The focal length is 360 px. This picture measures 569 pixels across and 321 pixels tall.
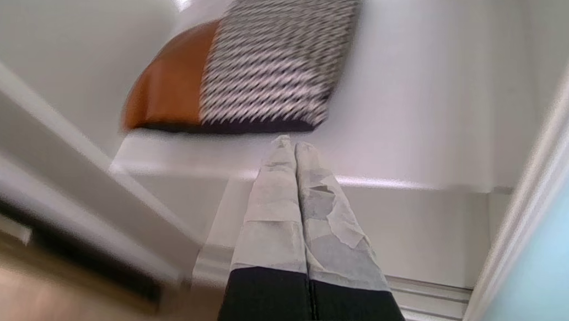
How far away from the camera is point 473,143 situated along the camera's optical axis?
1.718 ft

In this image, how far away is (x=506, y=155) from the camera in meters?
0.496

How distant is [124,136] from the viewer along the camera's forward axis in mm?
779

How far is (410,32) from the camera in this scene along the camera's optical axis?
707mm

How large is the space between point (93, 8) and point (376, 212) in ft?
2.768

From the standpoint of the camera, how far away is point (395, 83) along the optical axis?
0.635 meters

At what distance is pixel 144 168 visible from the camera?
71.2 centimetres

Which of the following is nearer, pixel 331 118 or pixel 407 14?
pixel 331 118

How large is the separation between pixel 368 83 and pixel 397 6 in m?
0.231

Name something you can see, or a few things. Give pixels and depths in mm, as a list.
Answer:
- cushion [257,58]: 569 mm

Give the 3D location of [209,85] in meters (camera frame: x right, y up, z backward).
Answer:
(-0.128, 0.126, -0.599)

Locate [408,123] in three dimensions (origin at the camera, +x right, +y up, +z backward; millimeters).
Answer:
(194, 58, -578)

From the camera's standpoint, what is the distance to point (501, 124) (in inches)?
20.76

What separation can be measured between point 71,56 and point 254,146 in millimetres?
390

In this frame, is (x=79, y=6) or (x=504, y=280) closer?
(x=504, y=280)

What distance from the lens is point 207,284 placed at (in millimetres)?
1126

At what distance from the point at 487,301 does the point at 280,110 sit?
493 mm

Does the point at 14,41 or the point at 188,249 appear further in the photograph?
the point at 188,249
